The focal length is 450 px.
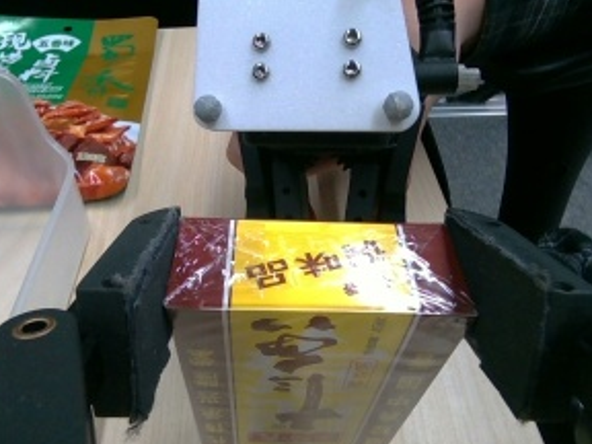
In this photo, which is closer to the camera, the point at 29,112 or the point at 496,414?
the point at 496,414

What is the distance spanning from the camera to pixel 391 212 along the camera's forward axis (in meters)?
0.159

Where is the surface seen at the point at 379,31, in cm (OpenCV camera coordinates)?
(1.9, -4.4, 10.3)

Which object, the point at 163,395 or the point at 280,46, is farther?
the point at 163,395

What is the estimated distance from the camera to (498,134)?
4.403ft

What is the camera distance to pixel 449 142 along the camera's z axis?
1312 mm

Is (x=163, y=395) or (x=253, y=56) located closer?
(x=253, y=56)

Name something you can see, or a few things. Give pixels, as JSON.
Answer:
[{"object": "box", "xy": [317, 321]}]

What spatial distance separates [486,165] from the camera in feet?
4.119

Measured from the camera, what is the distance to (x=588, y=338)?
69 millimetres

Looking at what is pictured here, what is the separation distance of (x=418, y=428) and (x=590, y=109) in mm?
330

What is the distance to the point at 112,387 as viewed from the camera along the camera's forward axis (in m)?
0.069

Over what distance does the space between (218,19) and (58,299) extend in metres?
0.161

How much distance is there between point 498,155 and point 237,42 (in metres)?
1.322

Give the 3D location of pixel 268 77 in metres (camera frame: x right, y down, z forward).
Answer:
(-0.007, -0.034, 0.105)

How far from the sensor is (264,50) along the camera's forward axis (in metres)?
0.105

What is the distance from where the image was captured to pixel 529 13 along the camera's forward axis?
25.6 centimetres
